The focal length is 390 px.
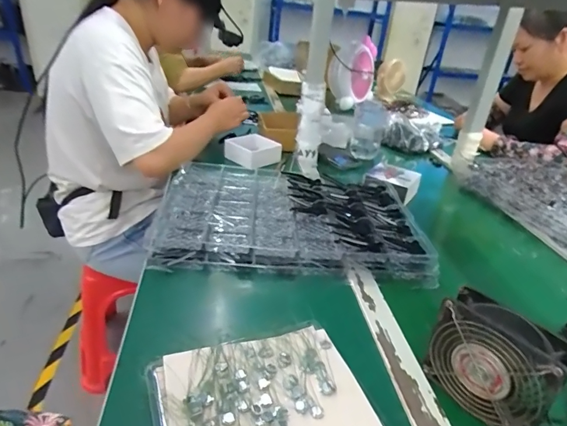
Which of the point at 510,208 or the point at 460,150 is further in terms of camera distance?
the point at 460,150

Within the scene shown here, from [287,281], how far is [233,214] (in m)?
0.178

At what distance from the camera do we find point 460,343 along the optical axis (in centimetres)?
40.6

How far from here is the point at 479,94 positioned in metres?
1.044

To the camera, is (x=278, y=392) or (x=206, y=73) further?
(x=206, y=73)

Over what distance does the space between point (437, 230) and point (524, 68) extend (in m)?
0.630

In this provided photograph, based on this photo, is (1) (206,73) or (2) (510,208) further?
(1) (206,73)

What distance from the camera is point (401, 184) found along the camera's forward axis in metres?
0.869

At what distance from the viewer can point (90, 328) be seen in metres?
1.261

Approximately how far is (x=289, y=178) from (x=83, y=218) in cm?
54.9

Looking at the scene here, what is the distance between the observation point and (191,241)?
60.2 cm

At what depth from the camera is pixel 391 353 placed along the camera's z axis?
0.472 m

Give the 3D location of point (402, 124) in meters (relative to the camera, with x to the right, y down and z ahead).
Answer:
(0.389, -0.286, 1.283)

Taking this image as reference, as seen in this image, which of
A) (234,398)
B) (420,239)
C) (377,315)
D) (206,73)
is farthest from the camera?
(206,73)

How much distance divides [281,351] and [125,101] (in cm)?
67.1

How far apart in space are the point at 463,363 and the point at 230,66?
1.686m

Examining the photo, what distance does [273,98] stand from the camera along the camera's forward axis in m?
1.747

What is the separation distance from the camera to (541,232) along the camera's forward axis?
31.64 inches

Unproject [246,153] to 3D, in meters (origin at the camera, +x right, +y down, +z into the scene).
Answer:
(-0.090, -0.143, 0.965)

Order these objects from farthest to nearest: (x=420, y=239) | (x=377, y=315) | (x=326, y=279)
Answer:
(x=420, y=239) → (x=326, y=279) → (x=377, y=315)

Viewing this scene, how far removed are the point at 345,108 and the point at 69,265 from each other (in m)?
1.468

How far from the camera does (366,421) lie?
14.38 inches

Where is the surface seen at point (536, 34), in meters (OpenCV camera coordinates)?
(0.808, -0.566, 1.260)
